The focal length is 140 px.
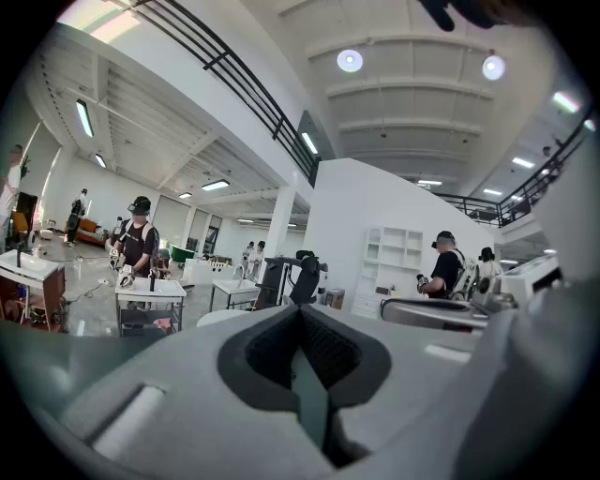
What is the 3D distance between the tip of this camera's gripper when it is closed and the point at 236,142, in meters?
2.078

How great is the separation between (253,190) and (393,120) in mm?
5392

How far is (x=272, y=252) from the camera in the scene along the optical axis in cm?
236.8

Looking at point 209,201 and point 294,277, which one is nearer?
point 294,277

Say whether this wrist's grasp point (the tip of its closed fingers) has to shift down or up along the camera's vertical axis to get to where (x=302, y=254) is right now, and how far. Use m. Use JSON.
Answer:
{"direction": "down", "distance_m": 0.272}

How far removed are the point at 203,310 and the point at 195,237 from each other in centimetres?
375.7

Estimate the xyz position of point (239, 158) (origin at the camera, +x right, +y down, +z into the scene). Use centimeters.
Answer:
(-111.4, -145.8, 231.8)

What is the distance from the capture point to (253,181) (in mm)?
3148

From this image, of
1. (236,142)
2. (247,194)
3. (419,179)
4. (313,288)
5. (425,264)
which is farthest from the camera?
(419,179)

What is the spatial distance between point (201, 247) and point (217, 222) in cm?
119.5

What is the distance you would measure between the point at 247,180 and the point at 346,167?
95.40 inches

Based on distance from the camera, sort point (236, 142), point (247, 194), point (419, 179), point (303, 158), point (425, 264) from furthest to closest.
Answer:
point (419, 179), point (247, 194), point (303, 158), point (425, 264), point (236, 142)

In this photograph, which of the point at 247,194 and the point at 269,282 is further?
the point at 247,194

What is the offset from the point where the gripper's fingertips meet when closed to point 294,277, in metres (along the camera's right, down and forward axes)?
(-0.065, 0.415, 1.525)

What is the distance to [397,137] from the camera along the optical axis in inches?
165.00

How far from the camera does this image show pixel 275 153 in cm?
208.0

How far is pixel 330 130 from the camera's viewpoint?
4.113m

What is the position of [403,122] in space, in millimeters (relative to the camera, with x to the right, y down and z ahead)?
(3637, -4039, 3459)

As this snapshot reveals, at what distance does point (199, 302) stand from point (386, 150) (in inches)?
325.50

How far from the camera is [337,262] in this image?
275.2cm

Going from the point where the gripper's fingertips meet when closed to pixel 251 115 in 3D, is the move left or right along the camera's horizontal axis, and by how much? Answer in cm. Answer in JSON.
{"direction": "left", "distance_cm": 66.5}

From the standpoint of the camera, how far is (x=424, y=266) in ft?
6.574

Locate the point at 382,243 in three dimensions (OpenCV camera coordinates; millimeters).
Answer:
(1493, 106, 2329)

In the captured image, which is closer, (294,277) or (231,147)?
(294,277)

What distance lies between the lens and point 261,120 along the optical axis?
6.257 feet

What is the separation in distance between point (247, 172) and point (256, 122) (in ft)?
4.236

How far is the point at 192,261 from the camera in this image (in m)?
3.499
